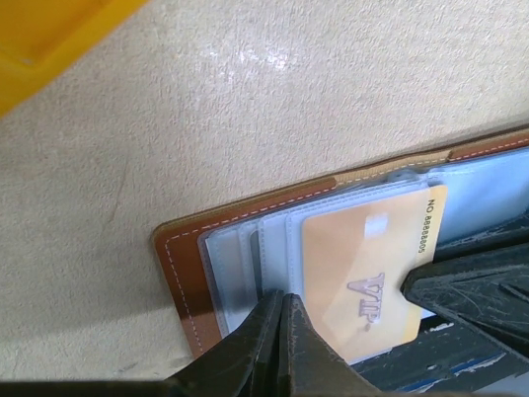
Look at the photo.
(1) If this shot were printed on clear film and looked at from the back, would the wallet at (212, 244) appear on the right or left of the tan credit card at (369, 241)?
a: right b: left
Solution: a
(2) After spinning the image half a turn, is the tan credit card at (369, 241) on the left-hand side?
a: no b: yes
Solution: b
